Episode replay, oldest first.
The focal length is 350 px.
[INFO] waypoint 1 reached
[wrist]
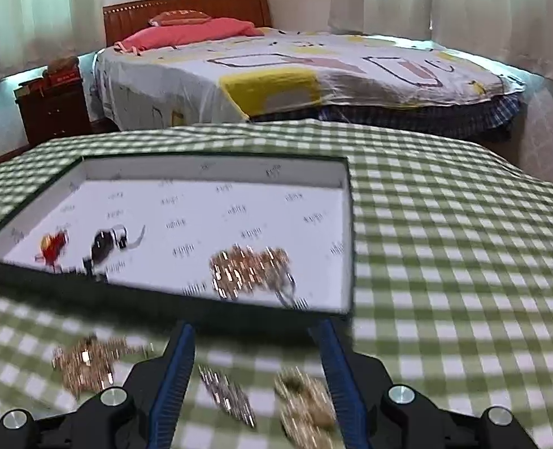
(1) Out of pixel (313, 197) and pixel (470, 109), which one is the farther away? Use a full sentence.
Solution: From the camera's viewpoint, the farther of pixel (313, 197) and pixel (470, 109) is pixel (470, 109).
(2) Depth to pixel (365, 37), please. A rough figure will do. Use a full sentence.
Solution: The image puts pixel (365, 37) at a depth of 1827 mm.
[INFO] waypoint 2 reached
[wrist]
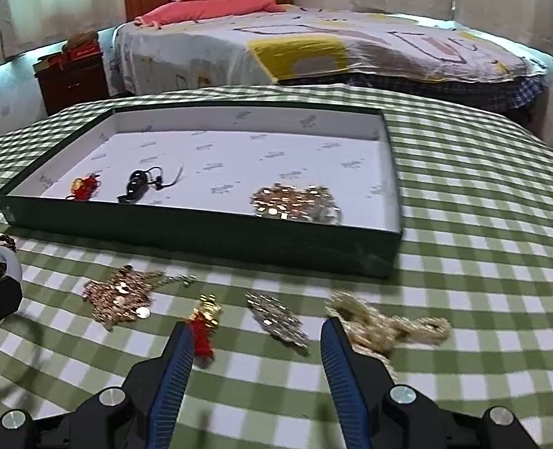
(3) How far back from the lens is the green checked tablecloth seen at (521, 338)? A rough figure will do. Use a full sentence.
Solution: The depth of the green checked tablecloth seen at (521, 338) is 153 mm.
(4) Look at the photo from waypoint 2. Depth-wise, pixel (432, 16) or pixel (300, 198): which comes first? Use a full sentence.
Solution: Of pixel (432, 16) and pixel (300, 198), the camera is closer to pixel (300, 198).
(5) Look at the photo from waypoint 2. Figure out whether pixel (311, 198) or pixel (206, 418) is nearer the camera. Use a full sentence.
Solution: For pixel (206, 418) versus pixel (311, 198), closer to the camera is pixel (206, 418).
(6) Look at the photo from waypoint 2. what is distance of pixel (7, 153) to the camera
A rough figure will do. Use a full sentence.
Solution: The z-distance from the camera to pixel (7, 153) is 425 mm.
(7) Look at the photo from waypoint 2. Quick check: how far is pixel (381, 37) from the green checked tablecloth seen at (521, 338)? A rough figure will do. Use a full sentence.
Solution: Taking depth into account, pixel (381, 37) and the green checked tablecloth seen at (521, 338) are 897 mm apart.
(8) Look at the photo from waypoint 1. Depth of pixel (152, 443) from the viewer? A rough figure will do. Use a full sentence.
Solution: The distance between the camera and pixel (152, 443) comes out to 62 mm.
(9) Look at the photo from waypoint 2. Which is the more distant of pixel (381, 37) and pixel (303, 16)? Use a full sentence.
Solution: Measured from the camera, the farther of pixel (381, 37) and pixel (303, 16) is pixel (303, 16).
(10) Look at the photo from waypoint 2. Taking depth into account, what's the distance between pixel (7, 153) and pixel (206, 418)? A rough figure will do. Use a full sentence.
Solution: The direct distance between pixel (7, 153) and pixel (206, 418) works out to 538 mm.
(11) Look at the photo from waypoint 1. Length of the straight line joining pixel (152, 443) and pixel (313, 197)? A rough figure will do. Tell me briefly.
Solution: Straight-line distance, pixel (152, 443) to pixel (313, 197): 302 mm.
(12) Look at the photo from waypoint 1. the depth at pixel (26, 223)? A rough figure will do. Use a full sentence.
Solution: From the look of it, pixel (26, 223) is 302 mm from the camera.
